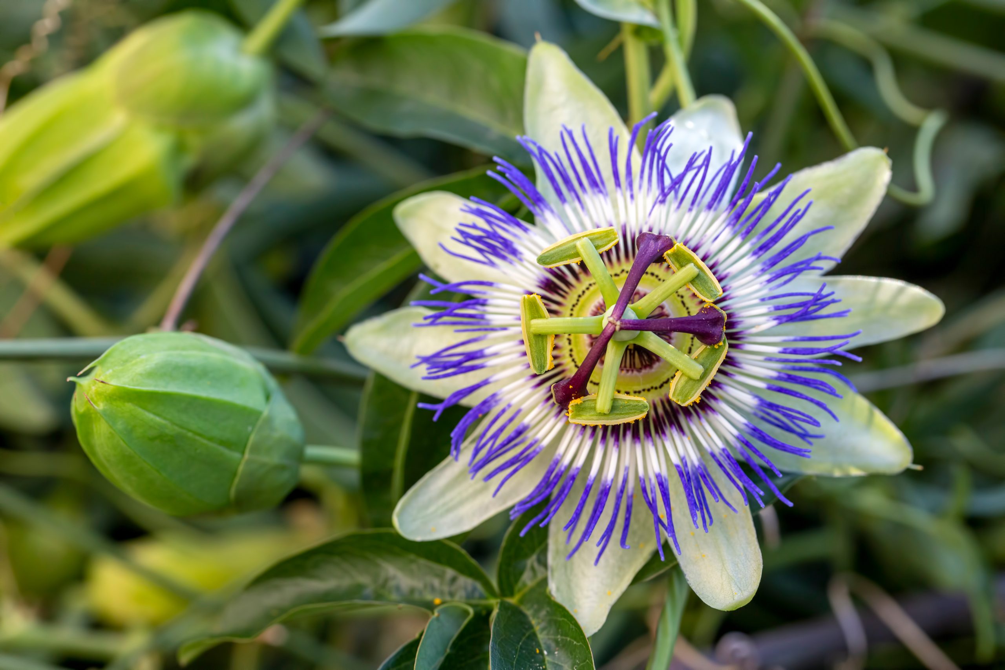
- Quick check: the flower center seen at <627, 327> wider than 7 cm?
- nope
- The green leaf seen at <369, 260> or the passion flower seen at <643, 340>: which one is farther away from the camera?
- the green leaf
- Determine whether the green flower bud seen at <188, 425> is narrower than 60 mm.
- yep
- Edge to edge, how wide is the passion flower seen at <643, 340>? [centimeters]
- 8.9 cm
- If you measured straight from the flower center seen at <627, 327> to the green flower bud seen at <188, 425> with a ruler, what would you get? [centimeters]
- 6.6 cm
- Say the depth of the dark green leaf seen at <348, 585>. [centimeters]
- 20.7 cm
